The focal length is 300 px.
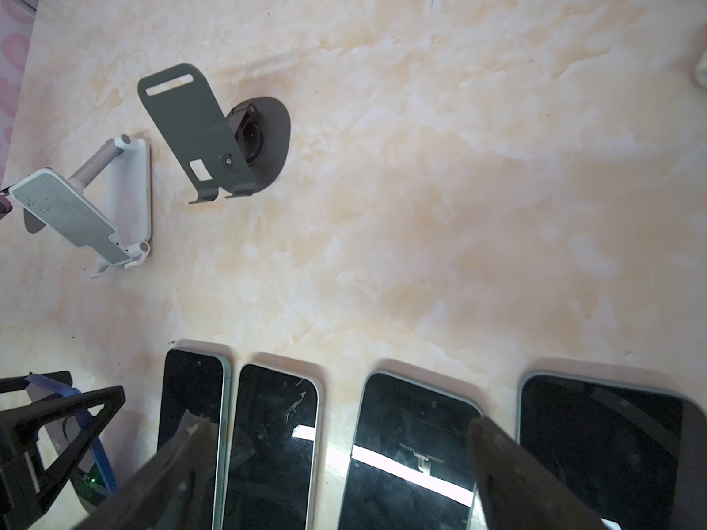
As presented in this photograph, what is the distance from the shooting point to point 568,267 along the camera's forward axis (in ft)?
0.551

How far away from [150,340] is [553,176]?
0.347 meters

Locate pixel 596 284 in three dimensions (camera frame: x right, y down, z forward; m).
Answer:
(0.127, 0.010, 0.163)

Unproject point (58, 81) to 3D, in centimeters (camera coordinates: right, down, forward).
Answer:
(-42.7, -24.8, 40.6)

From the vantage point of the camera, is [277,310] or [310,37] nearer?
[277,310]

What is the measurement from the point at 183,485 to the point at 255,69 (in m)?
0.299

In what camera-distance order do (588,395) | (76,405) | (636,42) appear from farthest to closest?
(76,405) → (636,42) → (588,395)

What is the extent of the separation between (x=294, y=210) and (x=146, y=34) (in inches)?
12.23

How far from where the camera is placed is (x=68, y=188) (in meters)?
0.229

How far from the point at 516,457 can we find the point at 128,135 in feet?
1.420

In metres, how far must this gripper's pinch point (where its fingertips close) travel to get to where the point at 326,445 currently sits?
0.128

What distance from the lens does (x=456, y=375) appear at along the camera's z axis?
0.592 feet

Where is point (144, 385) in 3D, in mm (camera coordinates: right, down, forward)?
(-201, 109, 273)

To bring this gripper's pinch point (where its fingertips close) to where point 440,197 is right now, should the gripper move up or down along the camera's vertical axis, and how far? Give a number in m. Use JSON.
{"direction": "up", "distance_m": 0.092}

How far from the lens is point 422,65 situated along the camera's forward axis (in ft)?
0.696

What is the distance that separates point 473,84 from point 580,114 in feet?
0.208

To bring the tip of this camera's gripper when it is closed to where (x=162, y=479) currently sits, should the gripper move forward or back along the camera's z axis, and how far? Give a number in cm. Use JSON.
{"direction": "back", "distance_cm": 2.6}

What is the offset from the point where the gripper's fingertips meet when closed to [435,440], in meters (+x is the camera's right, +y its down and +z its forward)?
(0.052, 0.042, 0.077)

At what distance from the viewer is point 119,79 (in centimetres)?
34.9

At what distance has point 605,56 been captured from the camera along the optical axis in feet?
0.572

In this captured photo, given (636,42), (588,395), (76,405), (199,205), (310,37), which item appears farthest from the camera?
(199,205)

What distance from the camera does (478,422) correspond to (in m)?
0.091

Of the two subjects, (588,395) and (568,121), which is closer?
(588,395)

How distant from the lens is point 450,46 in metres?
0.207

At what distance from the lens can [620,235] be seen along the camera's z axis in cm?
16.2

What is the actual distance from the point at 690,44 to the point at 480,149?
104 millimetres

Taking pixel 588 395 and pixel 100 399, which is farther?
pixel 100 399
